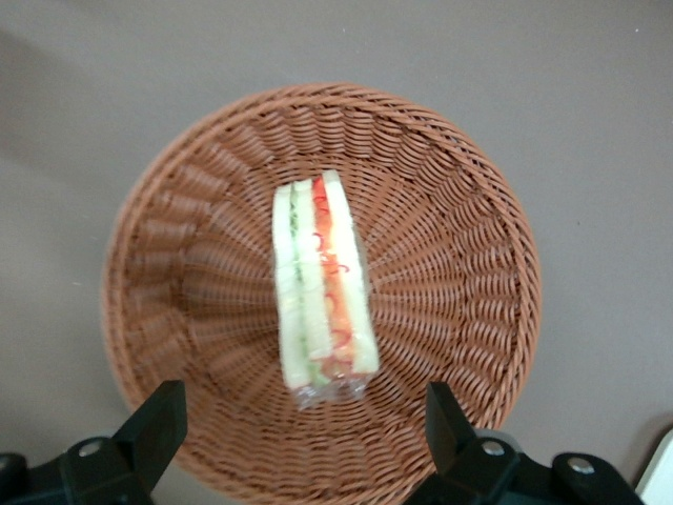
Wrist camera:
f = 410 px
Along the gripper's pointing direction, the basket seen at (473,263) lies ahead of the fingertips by fifteen centimetres.
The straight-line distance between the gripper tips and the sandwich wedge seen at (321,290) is six centimetres.
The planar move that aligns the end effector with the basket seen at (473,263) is eleven centimetres to the right and two centimetres up.
